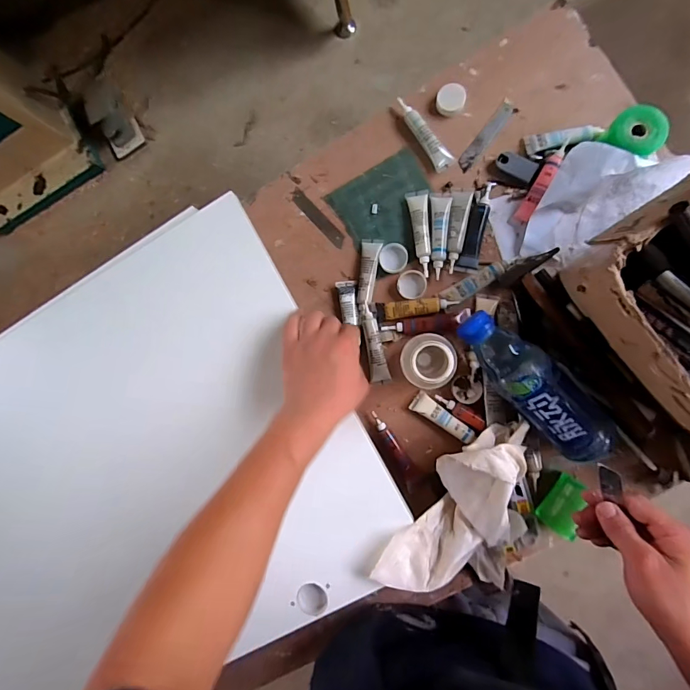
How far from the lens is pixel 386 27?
3.976 ft

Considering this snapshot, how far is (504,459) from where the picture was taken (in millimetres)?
412

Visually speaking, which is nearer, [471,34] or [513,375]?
[513,375]

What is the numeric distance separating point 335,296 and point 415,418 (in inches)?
7.37

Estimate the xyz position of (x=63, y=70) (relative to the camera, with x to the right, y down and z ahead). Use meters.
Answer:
(-0.917, -0.895, 1.307)

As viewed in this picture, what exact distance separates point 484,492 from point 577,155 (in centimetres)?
37.5

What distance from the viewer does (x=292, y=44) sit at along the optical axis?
1.268m

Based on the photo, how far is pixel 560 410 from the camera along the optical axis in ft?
1.382

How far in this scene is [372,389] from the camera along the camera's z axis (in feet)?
1.688

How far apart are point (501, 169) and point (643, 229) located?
206 mm

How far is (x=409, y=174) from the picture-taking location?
1.695ft

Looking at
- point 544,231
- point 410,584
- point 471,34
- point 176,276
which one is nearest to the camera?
point 410,584

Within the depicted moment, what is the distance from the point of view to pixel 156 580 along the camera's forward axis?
286 mm

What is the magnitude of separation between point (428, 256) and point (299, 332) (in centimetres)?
19.6

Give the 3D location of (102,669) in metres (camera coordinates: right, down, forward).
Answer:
(-0.151, 0.201, 0.249)

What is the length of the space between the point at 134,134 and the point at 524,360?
1.397m

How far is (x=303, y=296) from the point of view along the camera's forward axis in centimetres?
52.9

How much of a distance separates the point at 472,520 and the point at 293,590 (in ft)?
0.707

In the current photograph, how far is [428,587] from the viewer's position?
0.423m

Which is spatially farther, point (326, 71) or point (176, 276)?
point (326, 71)

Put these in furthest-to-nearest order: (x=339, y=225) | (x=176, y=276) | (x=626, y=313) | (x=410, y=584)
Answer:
1. (x=176, y=276)
2. (x=339, y=225)
3. (x=410, y=584)
4. (x=626, y=313)

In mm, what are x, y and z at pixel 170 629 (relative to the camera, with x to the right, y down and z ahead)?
(-115, 187, 264)

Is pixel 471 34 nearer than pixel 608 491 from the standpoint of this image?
No
